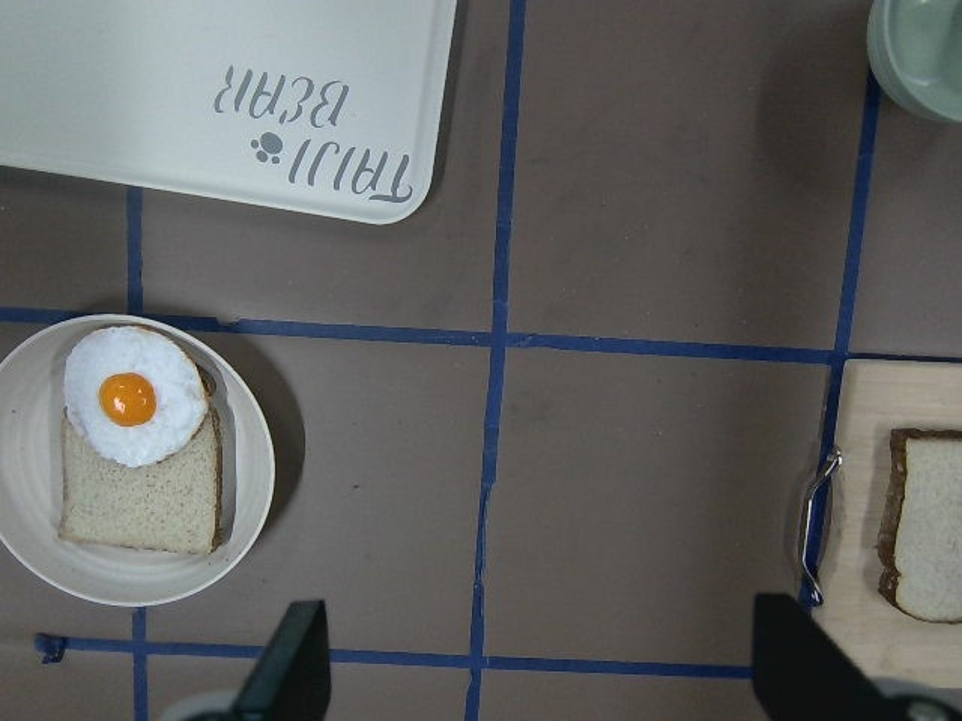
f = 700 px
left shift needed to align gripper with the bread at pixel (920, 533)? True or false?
false

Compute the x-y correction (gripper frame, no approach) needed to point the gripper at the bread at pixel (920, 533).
right by 28.6 centimeters / down by 9.6 centimeters

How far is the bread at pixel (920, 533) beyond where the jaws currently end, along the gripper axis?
30.9 centimeters

